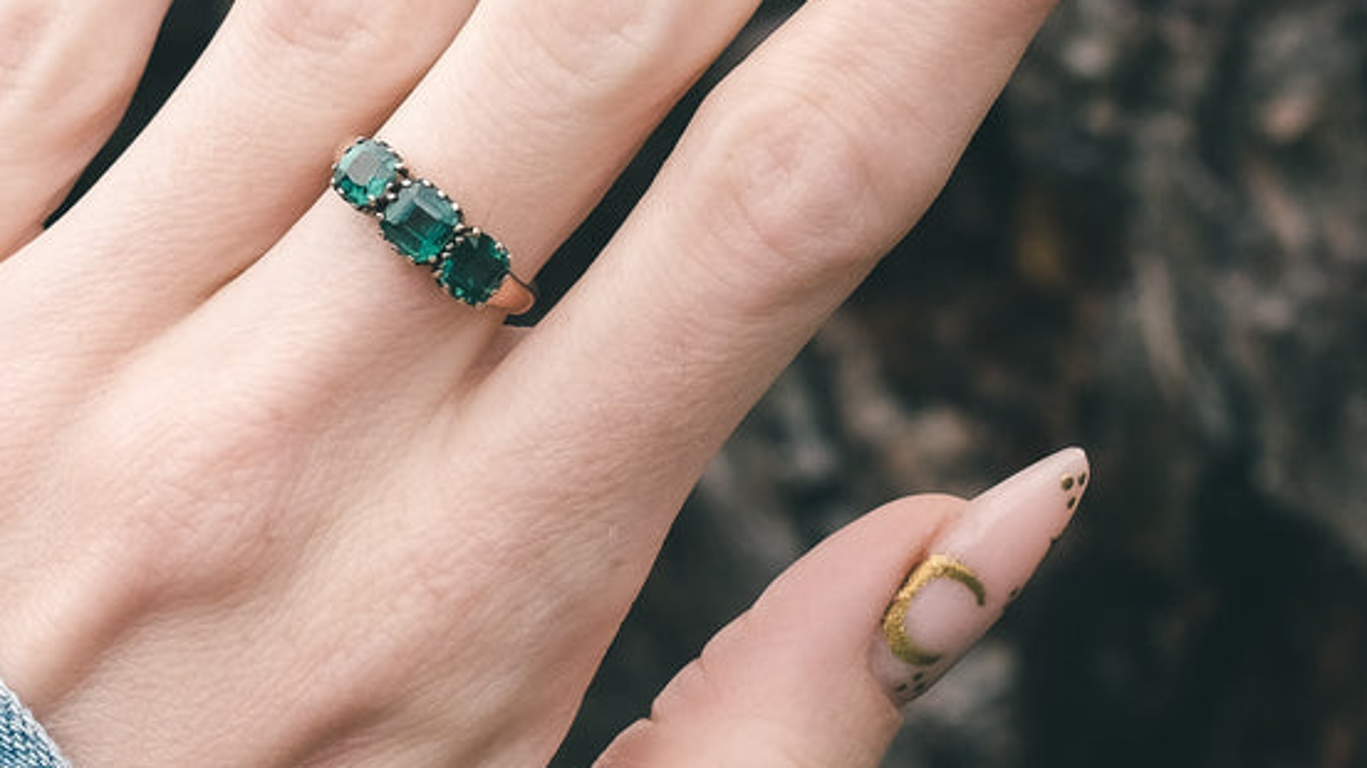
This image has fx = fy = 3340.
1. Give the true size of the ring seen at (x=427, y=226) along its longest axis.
about 2.0 centimeters
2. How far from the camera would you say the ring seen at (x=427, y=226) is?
about 27.4 centimeters
